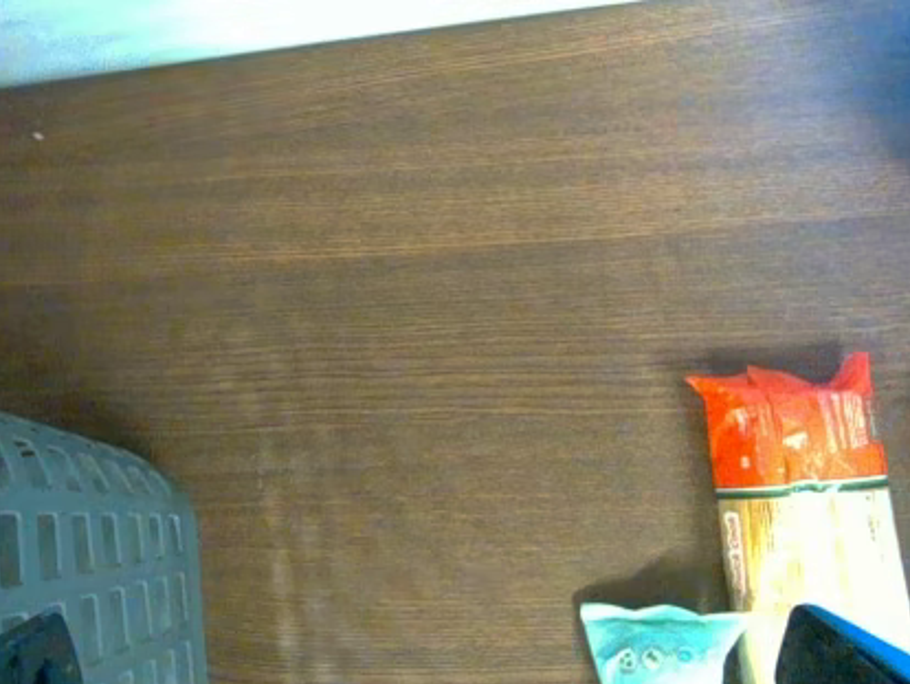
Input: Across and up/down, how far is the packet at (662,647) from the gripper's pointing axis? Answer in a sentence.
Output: The gripper should go 11.8 centimetres to the right and 20.4 centimetres down.
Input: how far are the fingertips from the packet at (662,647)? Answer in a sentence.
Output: Measured from the fingertips, the packet at (662,647) is 31.0 centimetres away.
